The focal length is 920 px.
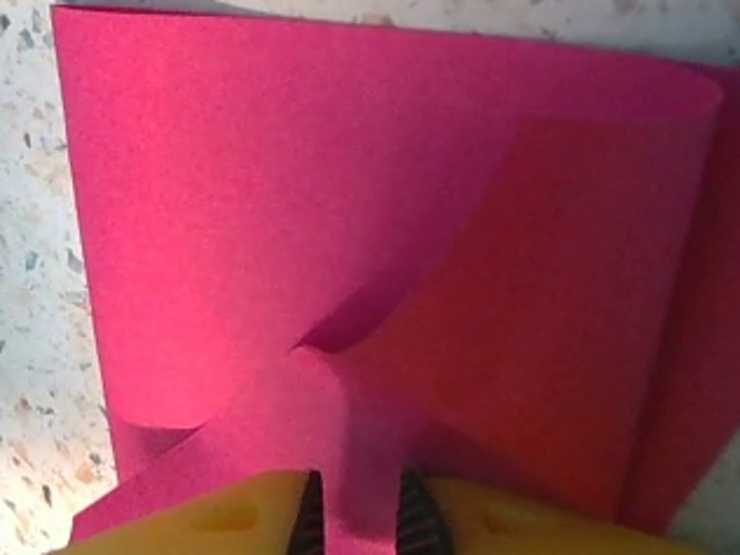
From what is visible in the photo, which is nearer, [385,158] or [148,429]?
[385,158]

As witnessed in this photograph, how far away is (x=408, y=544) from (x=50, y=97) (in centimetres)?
6.3

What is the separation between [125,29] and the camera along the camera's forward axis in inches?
3.52

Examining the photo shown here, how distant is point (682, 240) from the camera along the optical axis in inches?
2.64

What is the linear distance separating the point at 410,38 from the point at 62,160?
0.052 metres

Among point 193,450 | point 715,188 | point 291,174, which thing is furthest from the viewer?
point 193,450

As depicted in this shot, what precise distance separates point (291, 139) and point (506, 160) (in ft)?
0.070

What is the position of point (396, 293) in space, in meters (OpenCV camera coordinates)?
(0.002, 0.001, 0.084)

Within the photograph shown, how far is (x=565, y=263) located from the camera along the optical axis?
0.073m

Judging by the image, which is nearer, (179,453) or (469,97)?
(469,97)

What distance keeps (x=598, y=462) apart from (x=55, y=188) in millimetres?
70

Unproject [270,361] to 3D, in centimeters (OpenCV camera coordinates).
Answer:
(-1.0, 0.9, 9.6)

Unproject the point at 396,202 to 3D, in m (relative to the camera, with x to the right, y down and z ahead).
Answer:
(0.002, -0.007, 0.080)

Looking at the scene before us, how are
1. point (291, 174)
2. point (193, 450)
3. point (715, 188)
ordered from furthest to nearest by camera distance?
1. point (193, 450)
2. point (291, 174)
3. point (715, 188)

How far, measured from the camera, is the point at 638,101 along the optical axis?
65 millimetres

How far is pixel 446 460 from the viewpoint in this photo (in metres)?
0.088

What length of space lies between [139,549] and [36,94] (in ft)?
0.186

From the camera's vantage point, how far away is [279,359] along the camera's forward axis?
0.095 m

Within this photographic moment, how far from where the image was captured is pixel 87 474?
129 mm

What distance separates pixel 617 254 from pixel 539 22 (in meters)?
0.019

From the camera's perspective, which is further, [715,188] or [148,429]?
[148,429]

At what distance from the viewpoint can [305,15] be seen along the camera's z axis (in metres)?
0.080

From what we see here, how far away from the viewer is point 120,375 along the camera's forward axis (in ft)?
0.371
